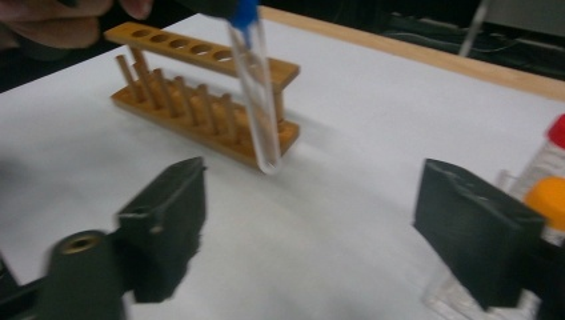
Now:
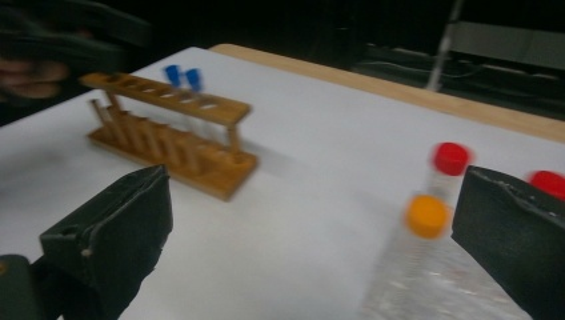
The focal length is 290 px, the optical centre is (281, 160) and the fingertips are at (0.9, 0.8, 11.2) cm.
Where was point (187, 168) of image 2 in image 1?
[223, 136]
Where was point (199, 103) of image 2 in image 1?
[240, 62]
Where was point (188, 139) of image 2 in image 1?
[225, 104]
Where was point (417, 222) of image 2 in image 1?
[553, 207]
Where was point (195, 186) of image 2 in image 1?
[231, 155]
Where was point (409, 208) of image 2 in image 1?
[532, 190]
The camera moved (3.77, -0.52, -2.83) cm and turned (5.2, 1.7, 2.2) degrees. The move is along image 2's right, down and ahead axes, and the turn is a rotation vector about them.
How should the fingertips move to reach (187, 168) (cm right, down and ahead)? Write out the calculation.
Same point in image 1: (223, 136)
Lens distortion: small
Corrected for the turn = (223, 136) rotated by (-5.2, -1.7, -2.2) degrees = (214, 165)
Shift in x = 214 - 187 = 27 px
Pixels from centre = 214 - 281 = -67 px
Depth = (focal length * move right - pixels from centre * move ahead) / shift = (290 * 3.77 - (-67) * (-2.83)) / 27 = (1093.3 - 189.61) / 27 = 903.69 / 27 = 33.5 cm
Right of the camera = (x - centre x) * depth / focal length = (187 - 281) * 33.5 / 290 = -10.9 cm
Down from the camera = (y - centre y) * depth / focal length = (168 - 160) * 33.5 / 290 = 0.9 cm
Offset = (right, down, depth) - fingertips = (-10.9, 0.9, 33.5) - (0.9, 0.8, 11.2) = (-11.8, 0.1, 22.3) cm
Between the fingers? no
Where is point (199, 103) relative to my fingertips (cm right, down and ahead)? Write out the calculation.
Same point in image 1: (240, 62)
Lens distortion: small
Corrected for the turn = (240, 62) rotated by (-5.2, -1.7, -2.2) degrees = (229, 92)
Shift in x = 229 - 199 = 30 px
Pixels from centre = 229 - 281 = -52 px
Depth = (focal length * move right - pixels from centre * move ahead) / shift = (290 * 3.77 - (-52) * (-2.83)) / 30 = (1093.3 - 147.16) / 30 = 946.14 / 30 = 31.5 cm
Right of the camera = (x - centre x) * depth / focal length = (199 - 281) * 31.5 / 290 = -8.9 cm
Down from the camera = (y - centre y) * depth / focal length = (103 - 160) * 31.5 / 290 = -6.2 cm
Offset = (right, down, depth) - fingertips = (-8.9, -6.2, 31.5) - (0.9, 0.8, 11.2) = (-9.8, -7.0, 20.3) cm
Between the fingers? no
